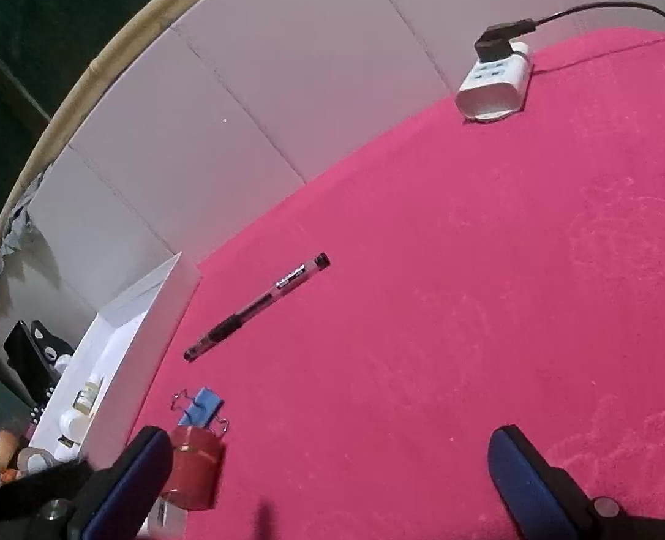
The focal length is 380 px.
- d(the spot at pixel [228, 130], the spot at pixel [439, 456]) (mm): 382
- the spot at pixel [228, 130]-the spot at pixel [483, 71] closer to camera: spot at pixel [483, 71]
- distance from the spot at pixel [483, 71] to the spot at pixel [459, 135] (mm): 68
- the spot at pixel [202, 26] to the spot at pixel [326, 447] dist (mm): 403
- front-most of the spot at pixel [604, 141], the spot at pixel [459, 135]: spot at pixel [604, 141]
- the spot at pixel [202, 26] z distance from camera (mm): 322
- nearer of the spot at pixel [439, 456] and the spot at pixel [326, 447]: spot at pixel [439, 456]
